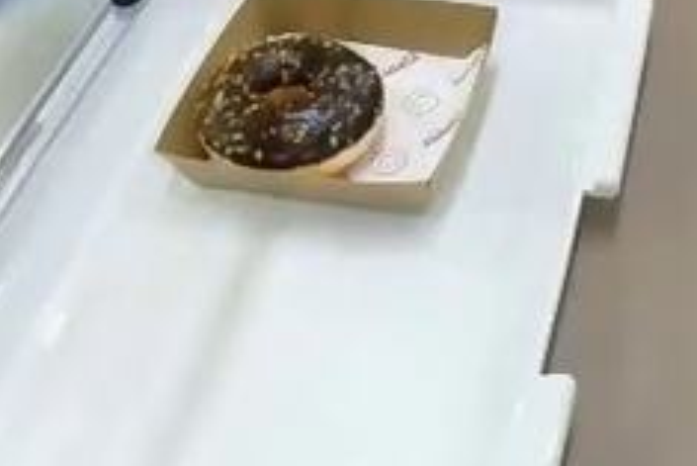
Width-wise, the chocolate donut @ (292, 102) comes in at 3.5 in.
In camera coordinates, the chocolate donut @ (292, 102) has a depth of 20.3 in.
